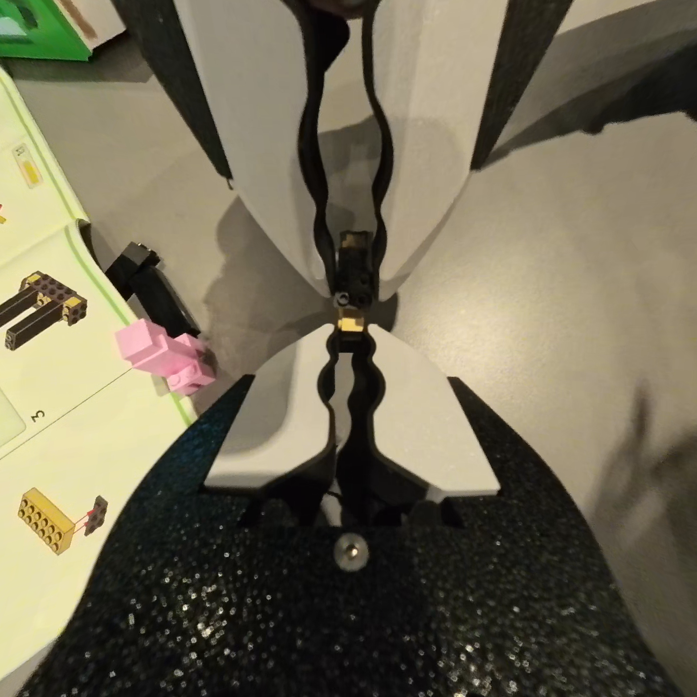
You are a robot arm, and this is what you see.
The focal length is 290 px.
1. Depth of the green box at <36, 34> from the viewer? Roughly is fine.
Measured from the camera, the green box at <36, 34> is 8 inches away.
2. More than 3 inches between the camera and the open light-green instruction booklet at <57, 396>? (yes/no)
yes
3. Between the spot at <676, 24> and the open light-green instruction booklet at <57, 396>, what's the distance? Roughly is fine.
distance from the spot at <676, 24> to the open light-green instruction booklet at <57, 396> is roughly 17 inches
